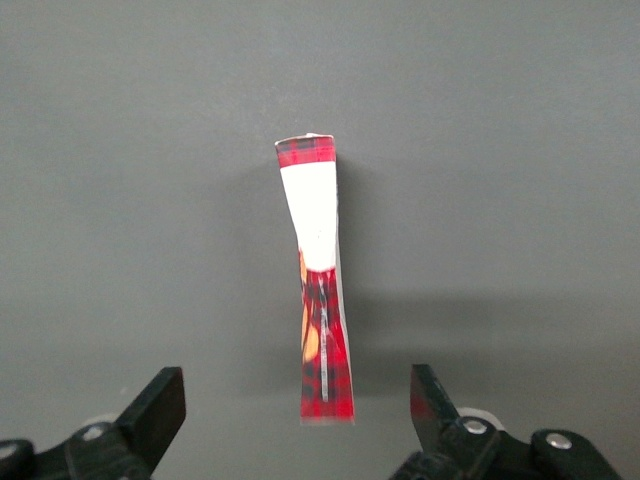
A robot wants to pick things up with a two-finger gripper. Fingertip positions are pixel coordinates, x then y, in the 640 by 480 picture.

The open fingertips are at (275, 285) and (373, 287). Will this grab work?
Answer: Yes

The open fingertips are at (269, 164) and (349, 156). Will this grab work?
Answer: No

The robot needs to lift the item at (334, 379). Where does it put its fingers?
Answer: [[290, 279], [354, 275]]

